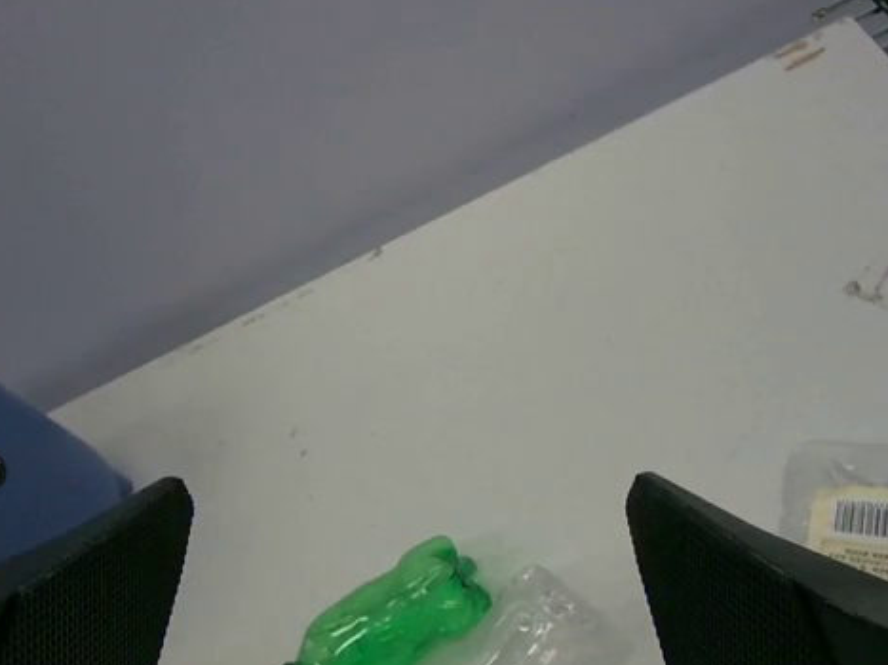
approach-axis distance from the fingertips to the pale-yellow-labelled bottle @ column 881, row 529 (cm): 7.5
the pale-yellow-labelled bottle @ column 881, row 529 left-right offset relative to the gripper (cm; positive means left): -20.2
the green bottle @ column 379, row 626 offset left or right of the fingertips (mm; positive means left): +22
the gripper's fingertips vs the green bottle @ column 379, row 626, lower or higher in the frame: higher
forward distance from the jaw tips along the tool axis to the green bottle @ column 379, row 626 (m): 0.097
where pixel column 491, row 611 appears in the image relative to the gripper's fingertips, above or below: below
